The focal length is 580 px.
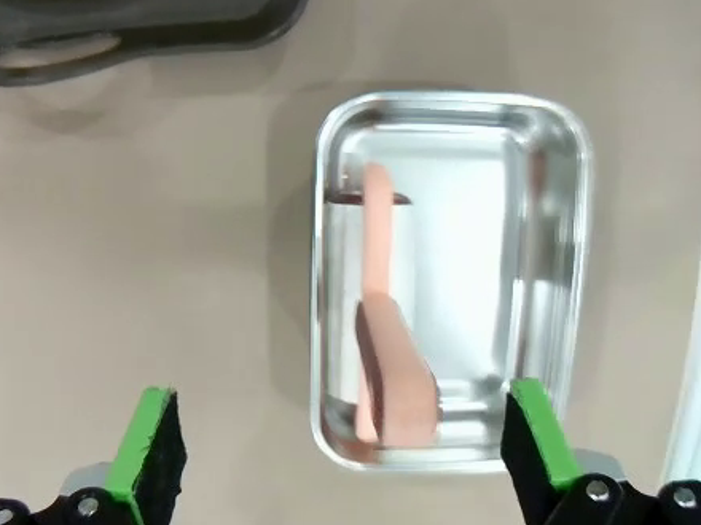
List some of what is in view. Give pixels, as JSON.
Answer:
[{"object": "pan", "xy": [448, 120]}]

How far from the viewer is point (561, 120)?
252 mm

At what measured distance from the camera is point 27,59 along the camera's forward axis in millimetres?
288

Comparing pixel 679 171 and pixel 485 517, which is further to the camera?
pixel 485 517

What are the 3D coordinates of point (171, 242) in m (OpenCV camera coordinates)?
(-0.100, -0.011, 0.312)

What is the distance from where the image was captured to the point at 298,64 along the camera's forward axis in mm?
295

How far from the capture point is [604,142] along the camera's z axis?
1.010ft

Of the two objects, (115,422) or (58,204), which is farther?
(115,422)

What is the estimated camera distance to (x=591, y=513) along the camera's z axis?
3.51 inches

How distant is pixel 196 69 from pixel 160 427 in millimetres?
228

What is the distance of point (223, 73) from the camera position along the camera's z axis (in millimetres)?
295

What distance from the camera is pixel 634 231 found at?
31.9cm

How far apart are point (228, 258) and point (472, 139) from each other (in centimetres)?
14.8

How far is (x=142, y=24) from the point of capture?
28.6cm

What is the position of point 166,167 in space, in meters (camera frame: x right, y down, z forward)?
(-0.101, -0.052, 0.304)

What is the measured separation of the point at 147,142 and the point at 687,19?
0.33 metres

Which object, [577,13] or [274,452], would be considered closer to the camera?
[577,13]

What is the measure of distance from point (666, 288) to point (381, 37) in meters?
0.23
